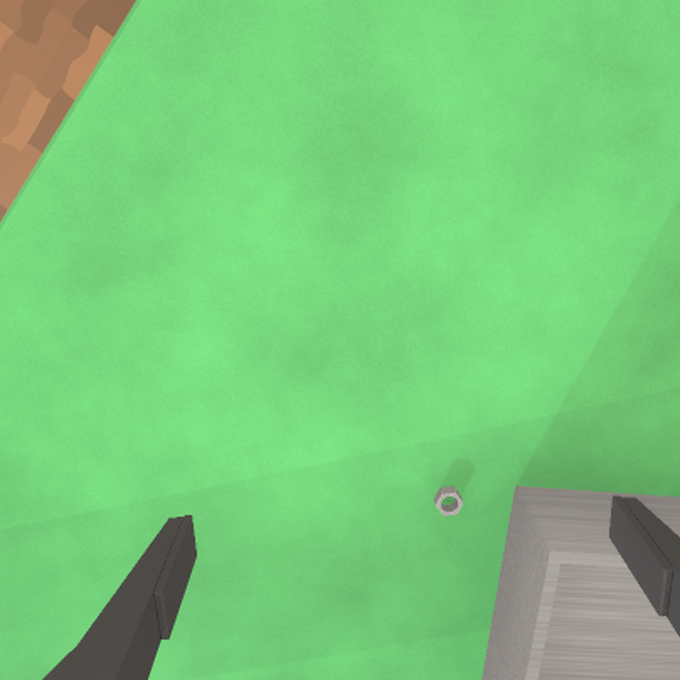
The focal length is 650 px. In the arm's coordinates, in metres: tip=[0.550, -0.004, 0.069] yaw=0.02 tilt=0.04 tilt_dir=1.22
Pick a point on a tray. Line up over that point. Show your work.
Tray: pixel (638, 648)
Spot straight below the gripper: (375, 374)
Error right in the picture ~ 0.109 m
Error up in the picture ~ -0.127 m
Picture right, in the arm's axes = (cos(yaw), sin(yaw)) = (cos(0.02), sin(0.02)) = (1.000, 0.020)
Picture up, in the arm's axes = (-sin(yaw), cos(yaw)) = (-0.020, 1.000)
Move = error right * picture right + error up * picture up = 0.109 * (1.000, 0.020) + (-0.127) * (-0.020, 1.000) = (0.112, -0.125) m
Goal = tip + move = (0.550, -0.004) + (0.112, -0.125) = (0.662, -0.129) m
Length of the move = sqrt(0.112**2 + (-0.125)**2) = 0.168 m
Lined up before the move (within 0.02 m)? 0.168 >= 0.02, so no
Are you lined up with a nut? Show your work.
Nut: pixel (453, 505)
Spot straight below the gripper: (375, 374)
Error right in the picture ~ 0.030 m
Error up in the picture ~ -0.056 m
Picture right, in the arm's axes = (cos(yaw), sin(yaw)) = (cos(0.02), sin(0.02)) = (1.000, 0.020)
Picture up, in the arm's axes = (-sin(yaw), cos(yaw)) = (-0.020, 1.000)
Move = error right * picture right + error up * picture up = 0.030 * (1.000, 0.020) + (-0.056) * (-0.020, 1.000) = (0.031, -0.055) m
Goal = tip + move = (0.550, -0.004) + (0.031, -0.055) = (0.581, -0.059) m
Length of the move = sqrt(0.031**2 + (-0.055)**2) = 0.063 m
Lined up (within 0.02 m)? 0.063 >= 0.02, so no
